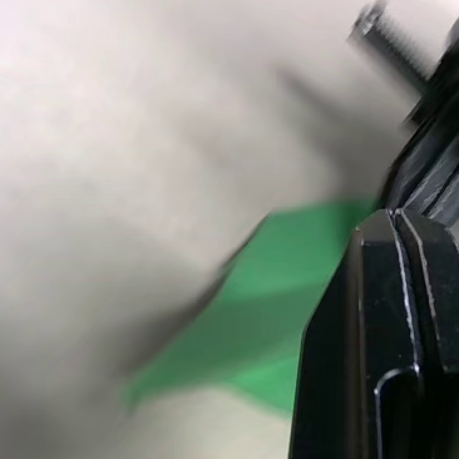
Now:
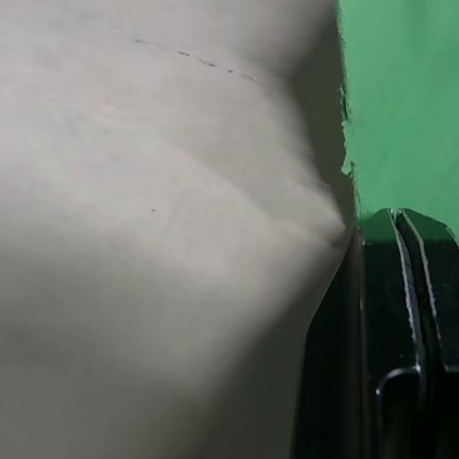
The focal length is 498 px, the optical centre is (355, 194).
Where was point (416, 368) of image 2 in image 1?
on the gripper
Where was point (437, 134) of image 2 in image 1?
hidden
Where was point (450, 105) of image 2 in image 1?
hidden
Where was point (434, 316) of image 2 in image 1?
on the gripper
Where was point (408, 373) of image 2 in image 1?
on the gripper
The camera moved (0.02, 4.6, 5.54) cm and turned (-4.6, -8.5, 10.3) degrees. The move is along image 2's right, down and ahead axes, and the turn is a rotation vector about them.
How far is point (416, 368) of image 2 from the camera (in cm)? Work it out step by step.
Match in image 1: it moves with the camera, so can't triangulate
Estimated depth ~ 5.8 cm
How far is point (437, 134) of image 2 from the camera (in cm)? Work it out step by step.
Match in image 1: hidden, so can't triangulate
Estimated depth ~ 11.9 cm
